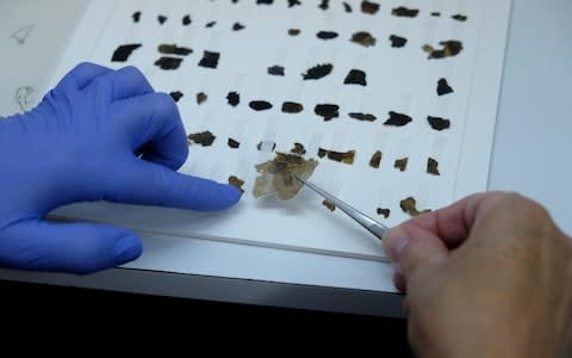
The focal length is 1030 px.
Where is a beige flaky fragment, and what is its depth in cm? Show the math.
Pixel: (283, 176)
Opposite edges: (253, 190), (316, 161)
Size in pixels = sqrt((316 - 253)**2 + (190 - 161)**2) = 69 px
True size ~ 4.2 cm
Distance = focal length * true size / size in pixels = 1030 * 4.2 / 69 = 62.7 cm
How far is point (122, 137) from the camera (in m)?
0.60
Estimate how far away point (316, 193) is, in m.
0.63
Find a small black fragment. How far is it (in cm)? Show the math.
Pixel: (174, 50)
Opposite edges: (157, 48), (192, 51)
Size in pixels = sqrt((192 - 157)**2 + (51 - 48)**2) = 35 px
True size ~ 2.4 cm
Distance = focal length * true size / size in pixels = 1030 * 2.4 / 35 = 70.6 cm
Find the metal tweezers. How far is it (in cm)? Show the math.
Pixel: (350, 211)
Opposite edges: (294, 176), (384, 234)
Size in pixels = sqrt((384 - 294)**2 + (234 - 176)**2) = 107 px
True size ~ 6.1 cm
Distance = focal length * true size / size in pixels = 1030 * 6.1 / 107 = 58.7 cm
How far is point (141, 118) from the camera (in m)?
0.60
